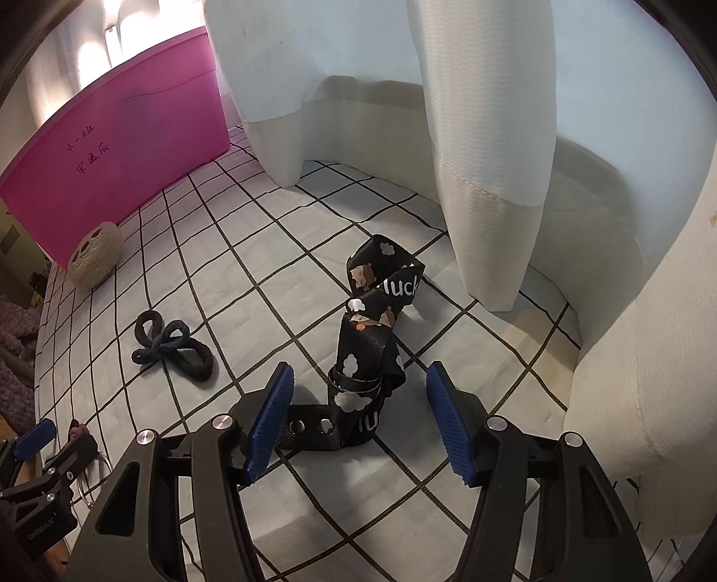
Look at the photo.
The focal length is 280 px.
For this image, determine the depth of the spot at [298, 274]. 16.5 cm
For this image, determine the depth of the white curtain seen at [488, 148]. 8.0 cm
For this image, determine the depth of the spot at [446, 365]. 12.6 cm
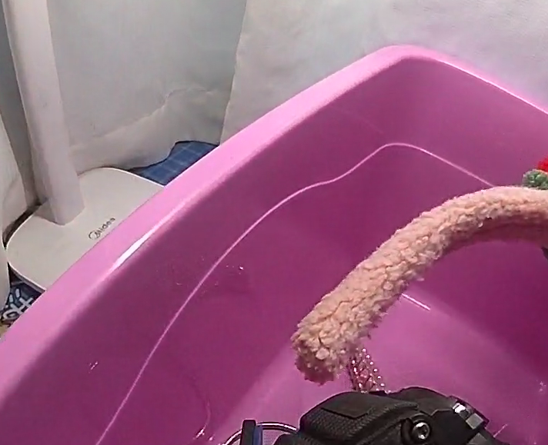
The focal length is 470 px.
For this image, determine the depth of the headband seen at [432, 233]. 17.7 cm
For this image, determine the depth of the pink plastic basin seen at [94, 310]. 12.7 cm
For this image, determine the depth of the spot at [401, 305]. 36.0 cm
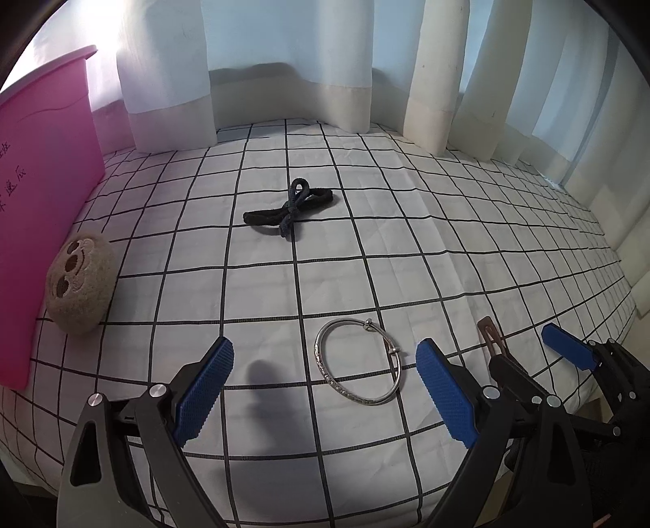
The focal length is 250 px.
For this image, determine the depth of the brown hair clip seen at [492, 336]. 14.3 cm
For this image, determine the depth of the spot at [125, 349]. 11.5 cm
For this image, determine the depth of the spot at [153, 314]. 13.2 cm
